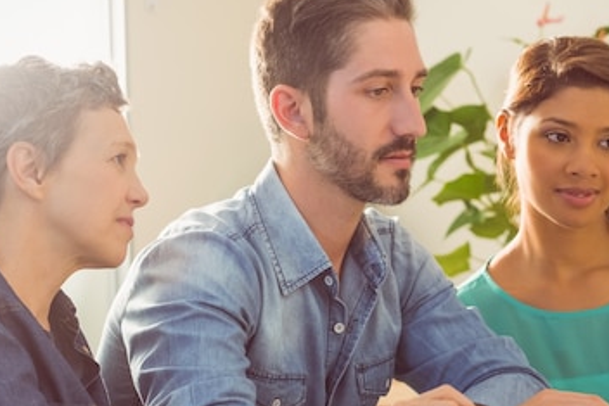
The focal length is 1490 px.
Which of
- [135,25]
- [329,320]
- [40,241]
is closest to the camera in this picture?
[40,241]

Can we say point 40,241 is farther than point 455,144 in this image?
No

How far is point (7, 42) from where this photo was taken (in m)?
3.56

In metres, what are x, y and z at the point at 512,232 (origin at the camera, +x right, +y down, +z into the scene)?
(0.56, 0.08, 4.04)

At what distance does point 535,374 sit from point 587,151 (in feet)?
1.95

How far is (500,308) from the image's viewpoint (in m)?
2.61

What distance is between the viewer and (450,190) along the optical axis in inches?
159

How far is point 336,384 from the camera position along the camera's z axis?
2108mm

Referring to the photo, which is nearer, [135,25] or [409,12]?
[409,12]

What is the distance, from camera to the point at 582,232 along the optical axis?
2640 millimetres

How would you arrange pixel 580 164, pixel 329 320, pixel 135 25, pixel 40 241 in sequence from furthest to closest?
pixel 135 25, pixel 580 164, pixel 329 320, pixel 40 241

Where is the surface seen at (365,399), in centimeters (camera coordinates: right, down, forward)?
(9, 28, 215)

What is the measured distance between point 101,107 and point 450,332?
2.22ft

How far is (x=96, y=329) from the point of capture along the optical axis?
151 inches

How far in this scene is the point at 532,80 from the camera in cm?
264

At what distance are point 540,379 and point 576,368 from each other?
49cm

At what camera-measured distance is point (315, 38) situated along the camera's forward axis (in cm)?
217

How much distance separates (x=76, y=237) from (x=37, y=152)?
0.11 meters

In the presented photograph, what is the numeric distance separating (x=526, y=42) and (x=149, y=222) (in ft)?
3.91

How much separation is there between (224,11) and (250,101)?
11.0 inches

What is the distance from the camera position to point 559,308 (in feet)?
8.54

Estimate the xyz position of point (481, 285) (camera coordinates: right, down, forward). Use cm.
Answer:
(32, 15, 267)

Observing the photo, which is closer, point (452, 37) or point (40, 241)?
point (40, 241)
